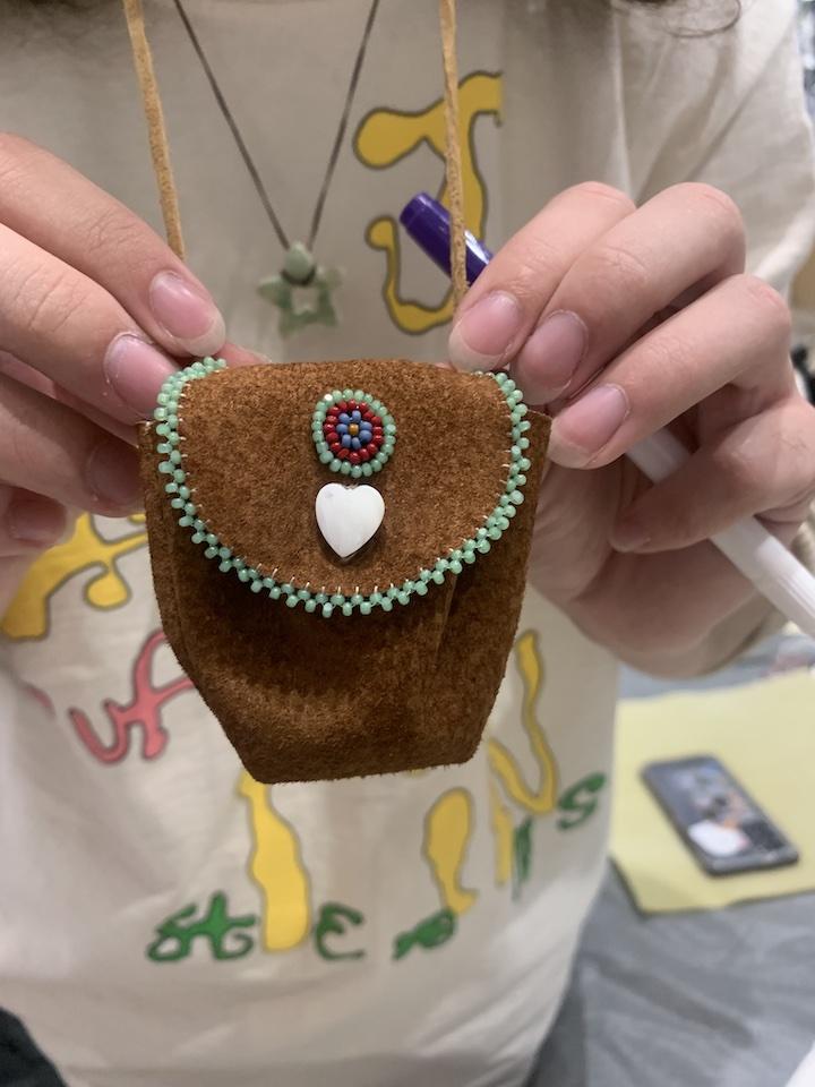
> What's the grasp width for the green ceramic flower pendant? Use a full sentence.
For the green ceramic flower pendant, the width is 2.6 centimeters.
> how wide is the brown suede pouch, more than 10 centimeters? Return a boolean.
False
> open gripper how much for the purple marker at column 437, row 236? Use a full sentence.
Width-wise, the purple marker at column 437, row 236 comes in at 1.2 centimeters.
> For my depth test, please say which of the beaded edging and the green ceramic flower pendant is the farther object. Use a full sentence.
Of the beaded edging and the green ceramic flower pendant, the more remote from the camera is the green ceramic flower pendant.
